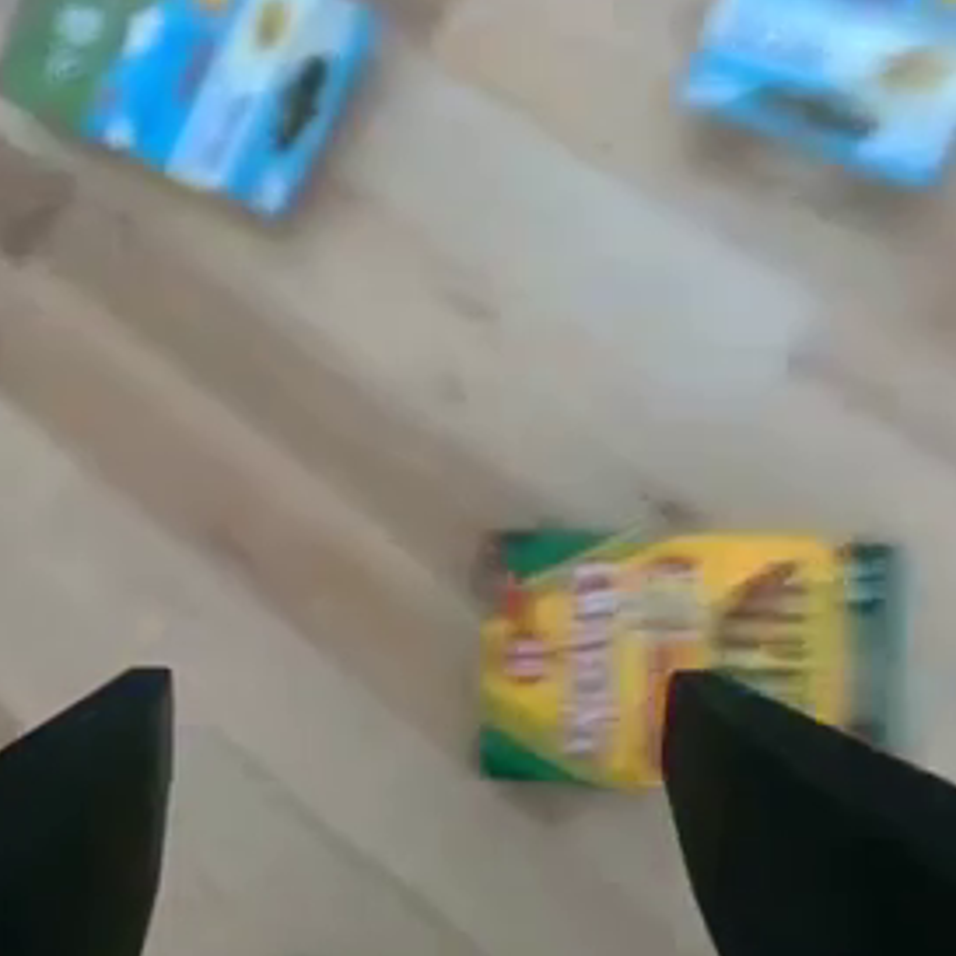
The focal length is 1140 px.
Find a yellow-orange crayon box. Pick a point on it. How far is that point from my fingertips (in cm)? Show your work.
Where the fingertips would meet: pixel (423, 715), depth ≈ 10.9 cm
Yellow-orange crayon box: pixel (618, 607), depth ≈ 31.9 cm
Ahead = object depth − fingertip depth = 31.9 − 10.9 = 21.0 cm
Right of the fingertips ≈ 7.5 cm
Down from the fingertips ≈ 0.6 cm
Straight-line distance = √(ahead² + right² + down²) = √(21.0² + 7.5² + 0.6²) = 22.3 cm
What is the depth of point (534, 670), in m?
0.326
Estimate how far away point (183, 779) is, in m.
0.390
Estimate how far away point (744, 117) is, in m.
0.310
